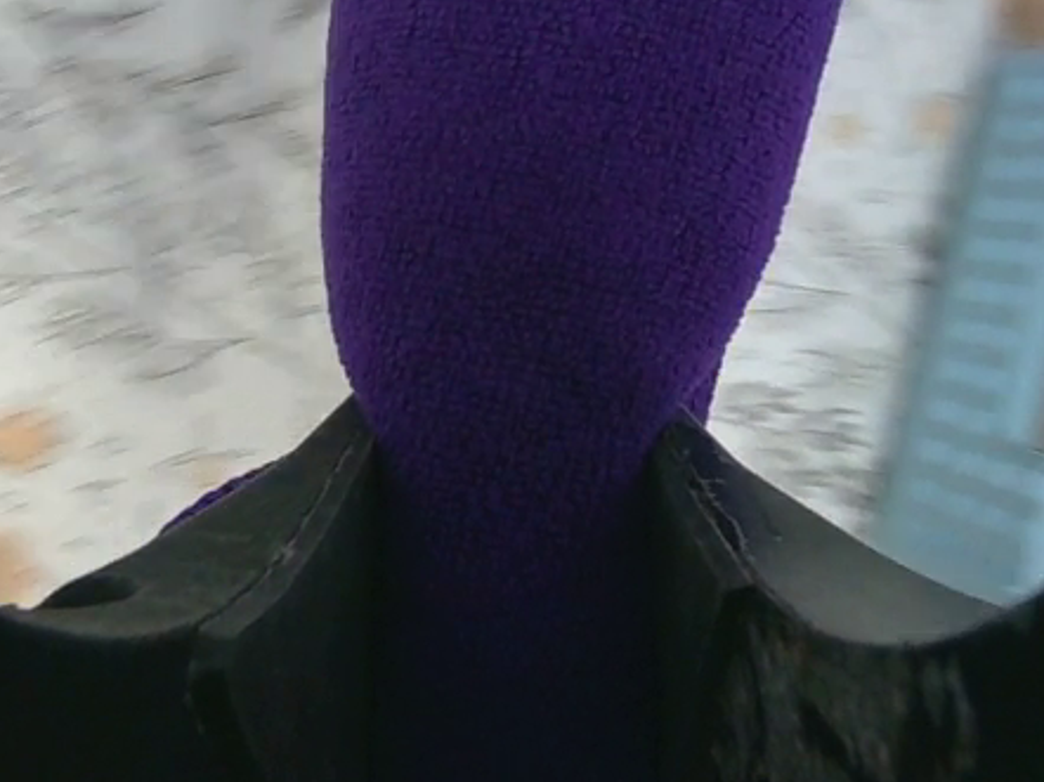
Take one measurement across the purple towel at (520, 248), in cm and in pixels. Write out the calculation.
Actual size ~ 4.7 cm
Edges: (321, 220), (756, 282)
Size in pixels = sqrt((756 - 321)**2 + (282 - 220)**2) = 439 px
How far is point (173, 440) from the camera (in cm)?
28.2
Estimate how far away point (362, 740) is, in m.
0.11
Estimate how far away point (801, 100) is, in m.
0.11
